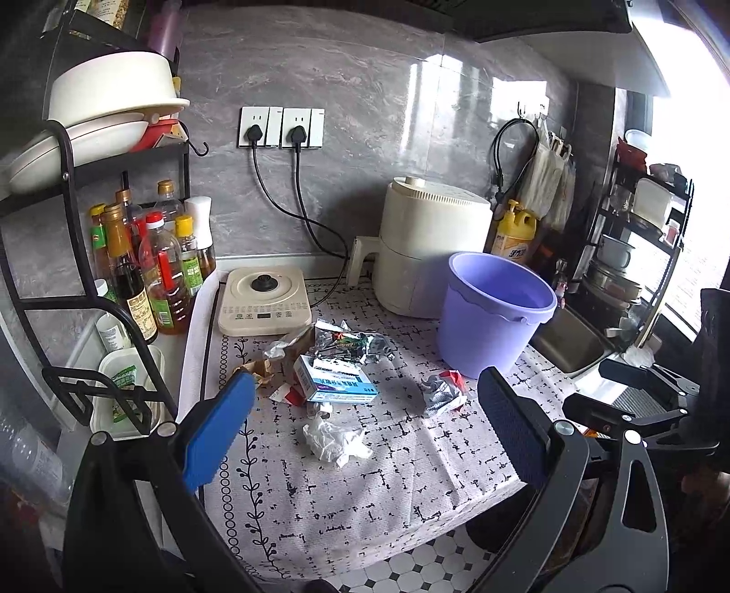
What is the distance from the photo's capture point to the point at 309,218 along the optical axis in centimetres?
61.7

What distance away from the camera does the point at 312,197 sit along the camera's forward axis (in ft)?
1.946

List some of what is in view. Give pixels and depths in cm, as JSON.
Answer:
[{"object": "white crumpled tissue", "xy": [336, 440], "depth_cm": 29.9}, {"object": "empty purple bucket", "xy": [493, 315], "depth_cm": 35.1}, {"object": "patterned tablecloth", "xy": [365, 493], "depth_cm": 25.9}, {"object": "blue medicine box", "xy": [336, 386], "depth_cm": 33.6}, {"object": "cream air fryer", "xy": [434, 247], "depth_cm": 48.2}, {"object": "cream induction cooker", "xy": [265, 301], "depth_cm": 51.1}]

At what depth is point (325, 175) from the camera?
57.6 centimetres

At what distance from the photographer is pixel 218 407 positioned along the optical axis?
83 millimetres

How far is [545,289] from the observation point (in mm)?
410

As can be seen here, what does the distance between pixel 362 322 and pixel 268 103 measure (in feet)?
1.603

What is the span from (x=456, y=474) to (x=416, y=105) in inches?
27.91

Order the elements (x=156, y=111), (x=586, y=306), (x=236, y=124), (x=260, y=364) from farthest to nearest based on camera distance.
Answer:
(x=586, y=306), (x=236, y=124), (x=260, y=364), (x=156, y=111)

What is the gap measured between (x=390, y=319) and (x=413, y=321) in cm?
4.8

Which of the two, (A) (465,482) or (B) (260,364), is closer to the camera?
(A) (465,482)

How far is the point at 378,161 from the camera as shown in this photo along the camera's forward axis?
1.947ft

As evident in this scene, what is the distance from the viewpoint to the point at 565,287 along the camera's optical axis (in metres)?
0.629

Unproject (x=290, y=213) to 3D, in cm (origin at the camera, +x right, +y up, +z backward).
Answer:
(-15.8, 17.0, -57.0)

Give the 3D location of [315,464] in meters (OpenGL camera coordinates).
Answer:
(-0.059, -0.204, -0.286)

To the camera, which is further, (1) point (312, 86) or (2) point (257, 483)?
(1) point (312, 86)

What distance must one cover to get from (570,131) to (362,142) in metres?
0.789

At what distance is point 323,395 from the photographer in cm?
31.9
